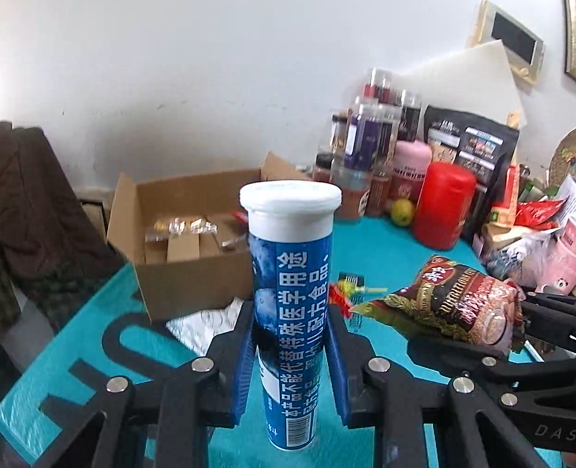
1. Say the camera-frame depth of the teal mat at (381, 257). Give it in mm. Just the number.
457
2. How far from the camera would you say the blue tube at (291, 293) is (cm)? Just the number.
9.0
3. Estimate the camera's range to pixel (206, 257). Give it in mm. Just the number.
279
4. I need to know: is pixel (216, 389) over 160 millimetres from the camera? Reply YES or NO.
NO
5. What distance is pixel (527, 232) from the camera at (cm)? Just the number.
40.5
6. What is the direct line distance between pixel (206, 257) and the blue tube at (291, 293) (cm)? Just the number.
20.7
